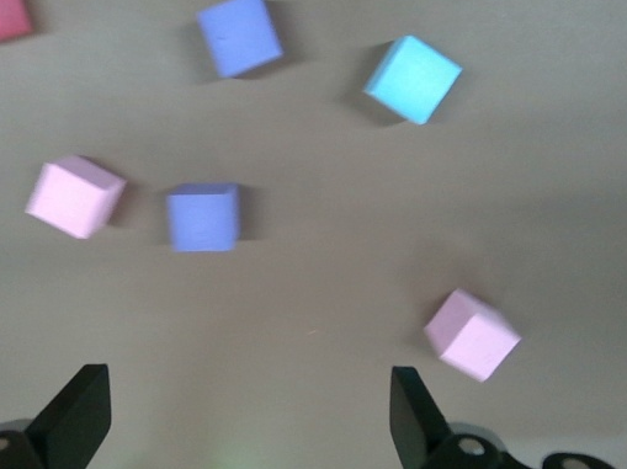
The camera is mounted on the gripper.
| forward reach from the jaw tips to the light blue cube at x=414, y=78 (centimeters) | 29.3 |
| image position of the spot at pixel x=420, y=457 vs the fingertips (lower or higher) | lower |
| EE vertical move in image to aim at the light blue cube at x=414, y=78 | up |
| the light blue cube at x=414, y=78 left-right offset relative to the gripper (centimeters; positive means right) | 13.5 |
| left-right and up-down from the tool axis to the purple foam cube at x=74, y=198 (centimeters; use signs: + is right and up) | -19.9, 4.9 |
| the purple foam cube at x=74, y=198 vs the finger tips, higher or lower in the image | higher |
